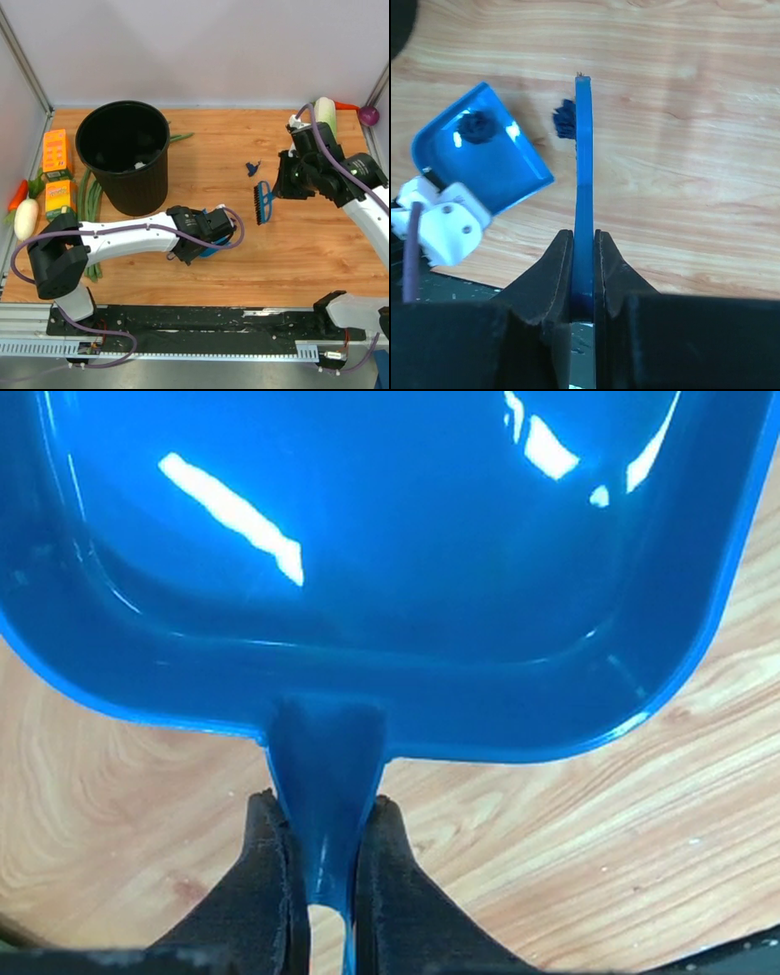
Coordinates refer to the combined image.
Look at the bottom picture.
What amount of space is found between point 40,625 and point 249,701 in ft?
0.12

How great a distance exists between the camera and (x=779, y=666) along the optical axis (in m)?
0.17

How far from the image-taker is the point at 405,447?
12.1 centimetres

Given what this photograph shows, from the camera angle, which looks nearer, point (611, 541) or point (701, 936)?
point (611, 541)

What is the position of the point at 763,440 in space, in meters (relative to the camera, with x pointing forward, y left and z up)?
(0.102, -0.050, 0.032)

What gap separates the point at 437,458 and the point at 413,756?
49mm

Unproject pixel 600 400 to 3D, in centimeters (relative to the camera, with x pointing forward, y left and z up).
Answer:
(11.7, -3.2, 4.4)

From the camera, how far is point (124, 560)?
0.430ft

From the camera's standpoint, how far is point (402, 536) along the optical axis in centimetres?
12.7

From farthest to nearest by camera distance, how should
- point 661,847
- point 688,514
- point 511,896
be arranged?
point 511,896
point 661,847
point 688,514

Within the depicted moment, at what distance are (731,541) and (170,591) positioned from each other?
9.2cm

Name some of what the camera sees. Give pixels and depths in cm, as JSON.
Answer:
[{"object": "dustpan", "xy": [357, 502], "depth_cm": 12.5}]

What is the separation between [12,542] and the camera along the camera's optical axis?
117 mm

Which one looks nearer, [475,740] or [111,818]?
[475,740]

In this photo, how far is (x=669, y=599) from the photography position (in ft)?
0.38

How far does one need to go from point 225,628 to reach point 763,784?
5.50 inches

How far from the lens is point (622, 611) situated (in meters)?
0.13

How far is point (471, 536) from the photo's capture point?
0.414ft
